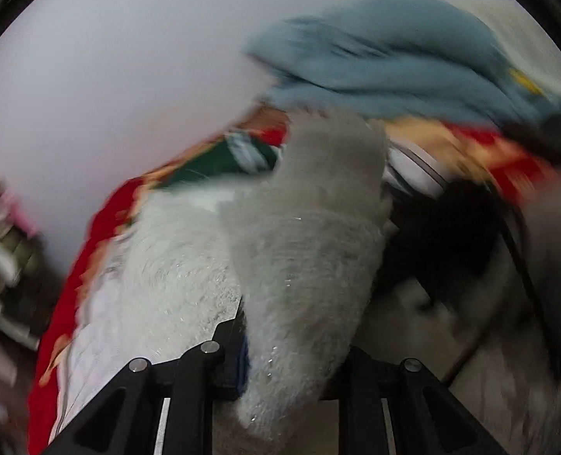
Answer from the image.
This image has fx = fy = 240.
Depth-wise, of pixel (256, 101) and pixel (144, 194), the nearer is pixel (144, 194).
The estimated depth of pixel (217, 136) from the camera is 111cm.
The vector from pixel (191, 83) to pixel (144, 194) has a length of 60cm.
